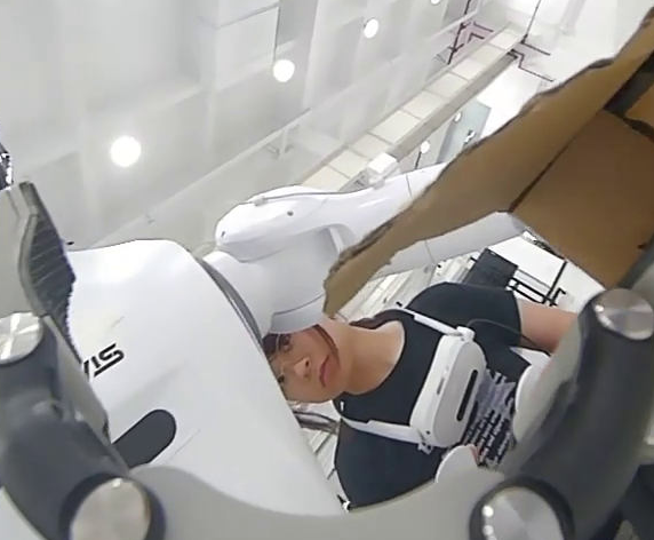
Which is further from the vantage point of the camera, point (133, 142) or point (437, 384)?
point (133, 142)

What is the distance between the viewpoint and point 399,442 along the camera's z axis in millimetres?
866

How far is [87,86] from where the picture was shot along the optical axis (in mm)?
4012

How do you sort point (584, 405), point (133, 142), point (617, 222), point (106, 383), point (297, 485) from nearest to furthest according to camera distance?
point (584, 405) → point (617, 222) → point (106, 383) → point (297, 485) → point (133, 142)

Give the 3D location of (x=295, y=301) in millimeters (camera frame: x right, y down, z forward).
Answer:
(-32, 28, 539)

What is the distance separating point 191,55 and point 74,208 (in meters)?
1.588

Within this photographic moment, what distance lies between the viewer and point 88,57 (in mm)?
3897

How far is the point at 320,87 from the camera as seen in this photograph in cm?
551.2

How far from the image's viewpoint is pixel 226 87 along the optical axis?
4.692 metres

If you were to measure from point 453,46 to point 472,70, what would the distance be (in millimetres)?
592

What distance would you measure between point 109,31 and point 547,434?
4549mm

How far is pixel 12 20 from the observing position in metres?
3.416

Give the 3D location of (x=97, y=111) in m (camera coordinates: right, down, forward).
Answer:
(-1.835, -1.235, 4.192)

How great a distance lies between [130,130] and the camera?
439.8 cm

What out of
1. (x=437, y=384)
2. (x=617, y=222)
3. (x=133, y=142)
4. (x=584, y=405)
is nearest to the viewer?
(x=584, y=405)

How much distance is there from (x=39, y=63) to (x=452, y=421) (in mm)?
4008

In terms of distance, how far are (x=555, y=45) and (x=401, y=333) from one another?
6402mm

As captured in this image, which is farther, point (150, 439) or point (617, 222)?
point (150, 439)

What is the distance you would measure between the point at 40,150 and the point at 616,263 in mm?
4602

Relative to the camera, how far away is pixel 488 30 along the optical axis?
21.451 ft

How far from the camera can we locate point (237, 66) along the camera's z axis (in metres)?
4.625

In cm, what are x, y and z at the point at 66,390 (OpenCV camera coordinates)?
(-3.7, 1.7, 8.2)

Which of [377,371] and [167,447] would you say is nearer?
[167,447]
